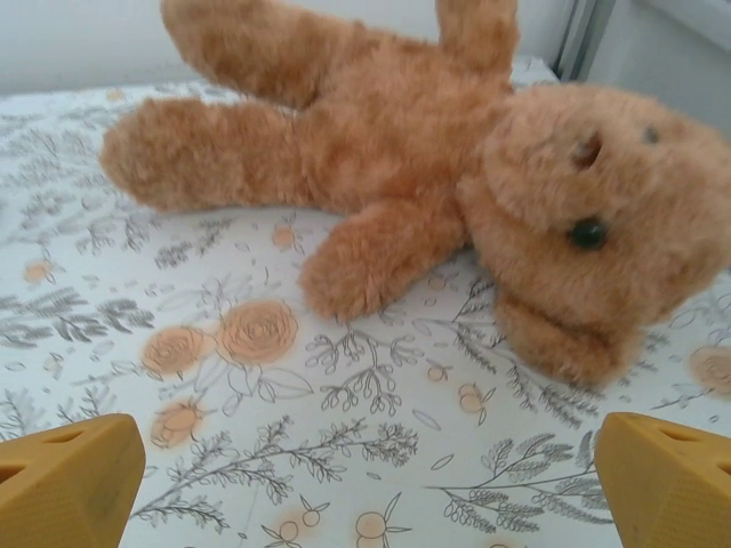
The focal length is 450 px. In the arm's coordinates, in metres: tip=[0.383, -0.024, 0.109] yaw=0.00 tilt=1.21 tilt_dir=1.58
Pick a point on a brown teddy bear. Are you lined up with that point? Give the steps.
Brown teddy bear: at (457, 194)
Going straight down, the gripper lands at: (374, 543)
Offset right in the image ≈ 0.042 m
Offset up in the image ≈ 0.136 m
Image right, in the arm's axes = (cos(yaw), sin(yaw)) = (cos(0.00), sin(0.00)) = (1.000, 0.000)
Image up, in the arm's axes = (-sin(yaw), cos(yaw)) = (0.000, 1.000)
Move = offset right × image right + offset up × image up = 0.042 × (1.000, 0.000) + 0.136 × (0.000, 1.000) = (0.042, 0.136) m
Target = tip + move = (0.383, -0.024) + (0.042, 0.136) = (0.425, 0.112) m
Length of the move = √(0.042² + 0.136²) = 0.142 m
Lined up (within 0.02 m)? 0.142 ≥ 0.02, so no
